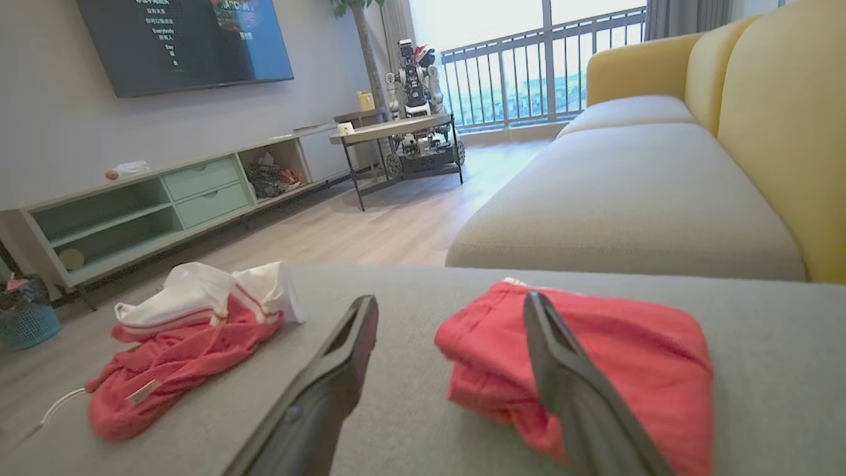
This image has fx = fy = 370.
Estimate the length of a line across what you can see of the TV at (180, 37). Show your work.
Physical size ≈ 119.9 cm
Edges: (91, 37), (281, 37)
Size in pixels = 281 − 91 = 190 px
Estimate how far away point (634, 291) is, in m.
0.37
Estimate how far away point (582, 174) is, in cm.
86.8
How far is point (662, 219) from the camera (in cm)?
58.1
